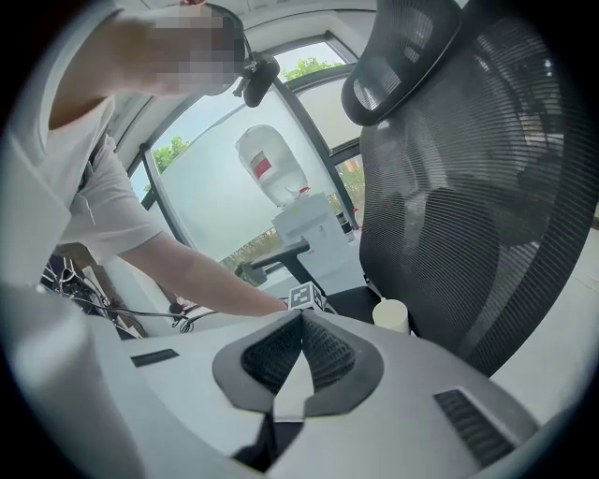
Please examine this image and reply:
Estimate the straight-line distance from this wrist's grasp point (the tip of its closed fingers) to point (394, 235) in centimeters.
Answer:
27.0

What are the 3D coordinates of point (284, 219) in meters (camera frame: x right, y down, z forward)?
(-0.088, -0.096, 0.691)

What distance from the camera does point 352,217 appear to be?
1203 millimetres

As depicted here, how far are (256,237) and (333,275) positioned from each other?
0.901m

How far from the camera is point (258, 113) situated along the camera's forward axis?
1.050 meters

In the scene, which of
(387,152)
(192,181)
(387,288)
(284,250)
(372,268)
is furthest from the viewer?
(192,181)

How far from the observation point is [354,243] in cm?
104.2

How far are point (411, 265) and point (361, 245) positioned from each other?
0.196m

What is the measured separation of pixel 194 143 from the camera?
109.8cm

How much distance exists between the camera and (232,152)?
1.146m

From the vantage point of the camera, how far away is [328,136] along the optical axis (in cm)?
115.6

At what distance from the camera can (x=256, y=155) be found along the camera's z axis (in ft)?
2.120

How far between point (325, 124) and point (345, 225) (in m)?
0.996

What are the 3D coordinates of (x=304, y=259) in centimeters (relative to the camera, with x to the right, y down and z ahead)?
(1.0, 11.2, 75.0)

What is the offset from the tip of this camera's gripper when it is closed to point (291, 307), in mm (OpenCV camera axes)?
(-19, 107, 203)

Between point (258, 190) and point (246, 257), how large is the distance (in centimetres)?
70.7

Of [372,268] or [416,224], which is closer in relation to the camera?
[416,224]

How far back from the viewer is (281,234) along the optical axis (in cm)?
71.9

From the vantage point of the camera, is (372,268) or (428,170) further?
(372,268)

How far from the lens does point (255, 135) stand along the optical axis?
61.9 centimetres

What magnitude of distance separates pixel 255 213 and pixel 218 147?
0.782 meters

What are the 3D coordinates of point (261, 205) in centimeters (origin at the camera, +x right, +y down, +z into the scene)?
(-39.0, -31.7, 128.9)

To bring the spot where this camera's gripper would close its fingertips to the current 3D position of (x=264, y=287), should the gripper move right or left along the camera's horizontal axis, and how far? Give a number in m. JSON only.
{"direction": "left", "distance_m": 0.327}

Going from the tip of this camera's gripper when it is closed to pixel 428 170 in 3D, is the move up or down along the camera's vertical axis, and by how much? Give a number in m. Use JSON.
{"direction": "up", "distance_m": 0.158}

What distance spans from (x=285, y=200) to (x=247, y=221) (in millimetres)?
748

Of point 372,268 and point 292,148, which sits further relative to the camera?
point 292,148

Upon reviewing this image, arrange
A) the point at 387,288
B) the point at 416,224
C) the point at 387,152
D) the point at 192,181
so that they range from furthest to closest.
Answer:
the point at 192,181 > the point at 387,288 > the point at 387,152 > the point at 416,224
